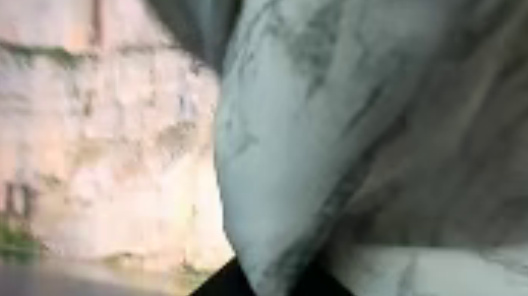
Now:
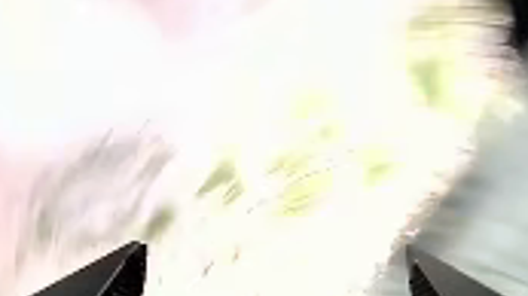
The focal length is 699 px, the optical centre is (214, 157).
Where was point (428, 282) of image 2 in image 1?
on the gripper
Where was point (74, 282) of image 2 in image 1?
on the gripper
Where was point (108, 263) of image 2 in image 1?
on the gripper
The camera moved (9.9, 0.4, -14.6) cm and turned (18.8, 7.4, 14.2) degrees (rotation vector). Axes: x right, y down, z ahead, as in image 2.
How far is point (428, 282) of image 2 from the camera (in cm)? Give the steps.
Match in image 1: it moves with the camera, so can't triangulate
Depth by eye ≈ 14.3 cm
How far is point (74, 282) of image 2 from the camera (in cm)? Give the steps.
Match in image 1: it moves with the camera, so can't triangulate
Depth by eye ≈ 13.8 cm
